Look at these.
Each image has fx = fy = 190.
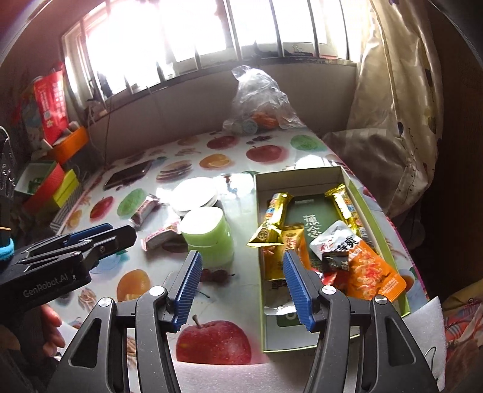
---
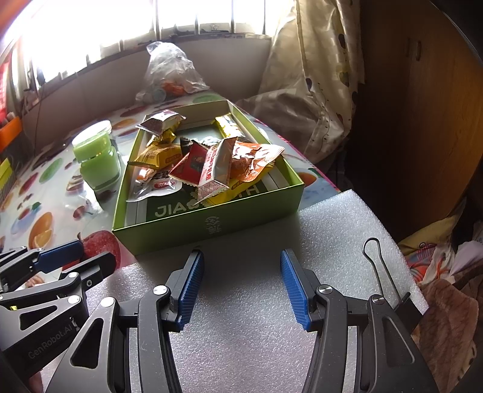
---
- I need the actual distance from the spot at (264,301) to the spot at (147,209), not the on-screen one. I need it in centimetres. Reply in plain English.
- The direct distance between the spot at (264,301) and the spot at (147,209) works out to 13.4 cm.
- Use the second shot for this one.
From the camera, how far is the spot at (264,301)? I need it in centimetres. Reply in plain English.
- Seen from the camera, the spot at (264,301) lies at a depth of 10.7 cm.
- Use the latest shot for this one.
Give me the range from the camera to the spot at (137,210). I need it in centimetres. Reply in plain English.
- The distance between the camera and the spot at (137,210) comes out to 16.5 cm.
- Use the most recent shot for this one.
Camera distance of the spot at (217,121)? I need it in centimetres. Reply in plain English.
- The distance from the camera to the spot at (217,121) is 25.7 cm.
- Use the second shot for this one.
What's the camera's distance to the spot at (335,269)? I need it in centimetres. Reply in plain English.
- The estimated depth of the spot at (335,269) from the camera is 11.6 cm.
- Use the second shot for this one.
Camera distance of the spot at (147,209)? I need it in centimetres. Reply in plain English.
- Looking through the camera, the spot at (147,209) is about 16.6 cm away.
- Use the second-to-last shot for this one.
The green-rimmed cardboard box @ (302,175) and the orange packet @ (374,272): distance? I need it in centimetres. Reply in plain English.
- The estimated distance from the orange packet @ (374,272) to the green-rimmed cardboard box @ (302,175) is 18.7 cm.
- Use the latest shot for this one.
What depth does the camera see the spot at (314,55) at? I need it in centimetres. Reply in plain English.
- Judging by eye, the spot at (314,55) is 41.7 cm from the camera.
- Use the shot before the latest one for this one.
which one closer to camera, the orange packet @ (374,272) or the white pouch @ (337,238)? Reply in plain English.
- Of the orange packet @ (374,272) and the white pouch @ (337,238), the shallower in depth is the orange packet.
